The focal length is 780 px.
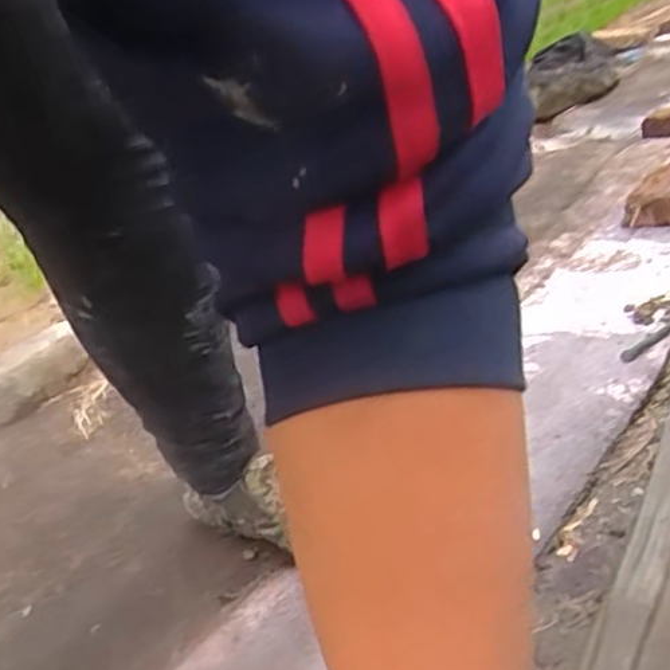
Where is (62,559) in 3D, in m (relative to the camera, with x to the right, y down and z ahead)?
(-0.253, 0.211, 0.732)

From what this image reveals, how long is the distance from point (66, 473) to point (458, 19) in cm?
78.4

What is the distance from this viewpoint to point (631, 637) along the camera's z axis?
1.653ft

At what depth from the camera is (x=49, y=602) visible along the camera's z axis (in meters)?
0.680

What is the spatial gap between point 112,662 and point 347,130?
0.541m

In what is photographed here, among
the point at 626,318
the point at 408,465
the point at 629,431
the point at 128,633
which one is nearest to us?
the point at 408,465

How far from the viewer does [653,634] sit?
0.503m

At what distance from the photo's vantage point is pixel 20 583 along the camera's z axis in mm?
709

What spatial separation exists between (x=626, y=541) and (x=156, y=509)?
1.450ft

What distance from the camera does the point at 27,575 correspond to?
2.360ft

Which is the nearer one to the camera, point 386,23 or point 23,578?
point 386,23

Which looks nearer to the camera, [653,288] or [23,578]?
[23,578]

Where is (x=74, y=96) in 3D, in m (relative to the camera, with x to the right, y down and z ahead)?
(-0.131, -0.120, 0.413)

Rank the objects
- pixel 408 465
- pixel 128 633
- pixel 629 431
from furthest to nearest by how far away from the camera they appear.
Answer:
pixel 629 431, pixel 128 633, pixel 408 465

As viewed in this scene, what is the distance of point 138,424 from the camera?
0.926 meters

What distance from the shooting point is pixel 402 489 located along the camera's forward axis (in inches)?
8.84

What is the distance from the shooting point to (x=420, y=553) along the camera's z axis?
0.726 feet

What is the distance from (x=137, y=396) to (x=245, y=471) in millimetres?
116

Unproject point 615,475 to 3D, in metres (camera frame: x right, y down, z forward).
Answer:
(0.248, 0.125, 0.668)

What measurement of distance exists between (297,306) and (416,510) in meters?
0.068

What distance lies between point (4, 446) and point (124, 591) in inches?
13.47

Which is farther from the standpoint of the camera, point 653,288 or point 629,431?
point 653,288

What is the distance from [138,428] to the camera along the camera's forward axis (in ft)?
3.021
